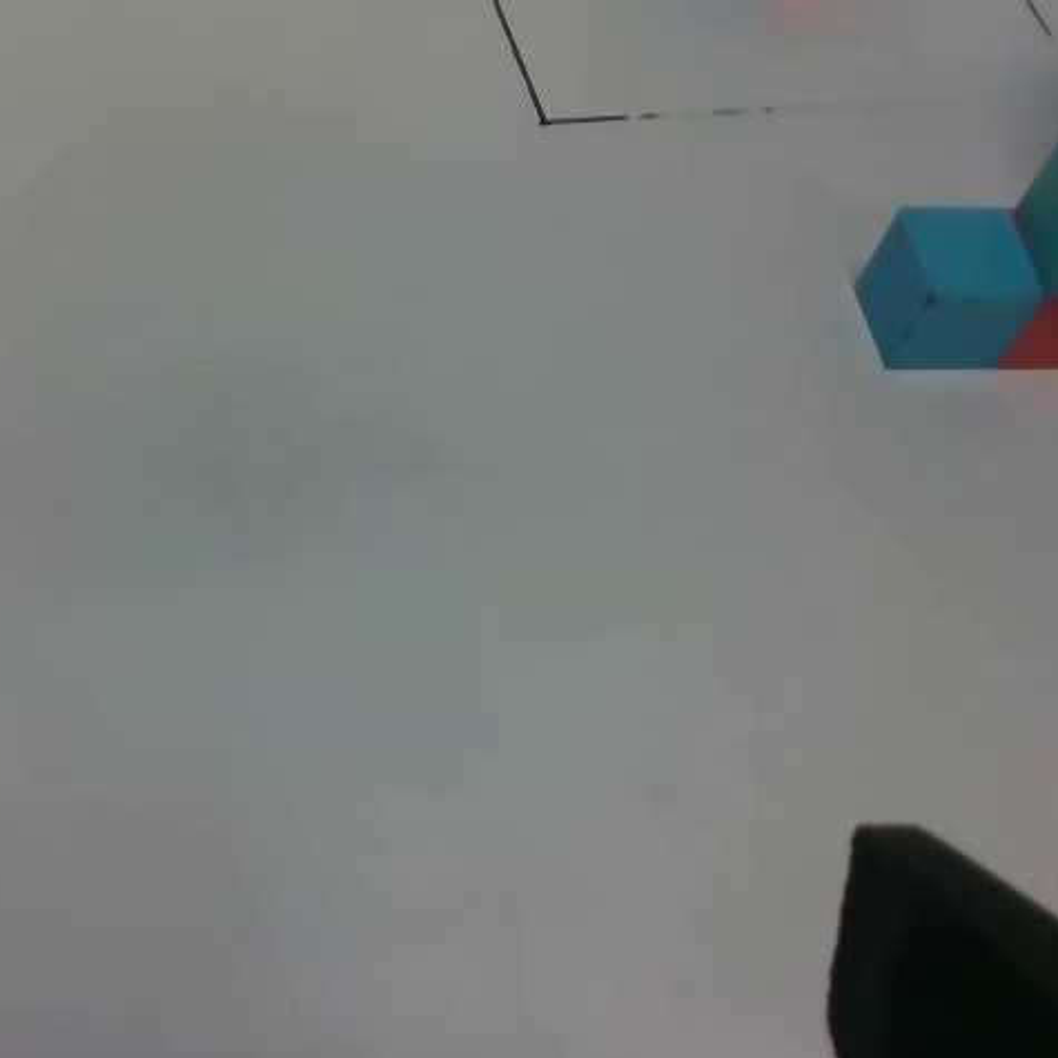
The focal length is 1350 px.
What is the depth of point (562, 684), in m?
0.35
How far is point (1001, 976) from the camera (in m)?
0.10
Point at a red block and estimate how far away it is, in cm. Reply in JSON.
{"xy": [1027, 355], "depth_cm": 42.8}
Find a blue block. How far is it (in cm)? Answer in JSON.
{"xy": [947, 290], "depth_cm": 40.1}
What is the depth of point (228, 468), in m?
0.39
